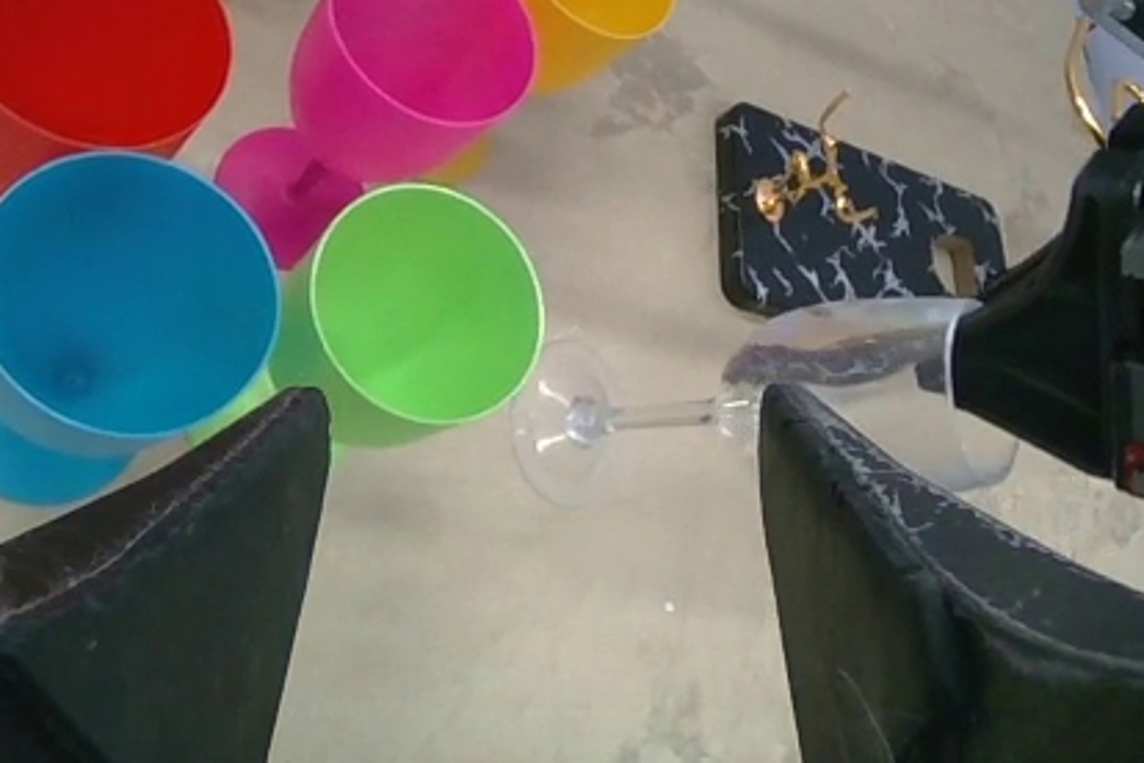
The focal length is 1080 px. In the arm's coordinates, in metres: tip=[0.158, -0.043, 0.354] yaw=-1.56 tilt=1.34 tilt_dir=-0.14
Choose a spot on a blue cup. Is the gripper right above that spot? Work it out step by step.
Blue cup: pixel (125, 294)
Going straight down, the gripper lands at: (86, 634)
Error right in the picture: about -0.024 m (measured parallel to the ground, though from here the point appears right of the landing spot)
Error up in the picture: about 0.099 m
Picture right, in the arm's axes = (cos(yaw), sin(yaw)) = (cos(-1.56), sin(-1.56)) = (0.011, -1.000)
Picture up, in the arm's axes = (-sin(yaw), cos(yaw)) = (1.000, 0.011)
Move = error right * picture right + error up * picture up = -0.024 * (0.011, -1.000) + 0.099 * (1.000, 0.011) = (0.099, 0.025) m
Goal = tip + move = (0.158, -0.043) + (0.099, 0.025) = (0.257, -0.018) m
Length of the move = sqrt(0.099^2 + 0.025^2) = 0.102 m
Lined up (within 0.02 m)? 0.102 >= 0.02, so no
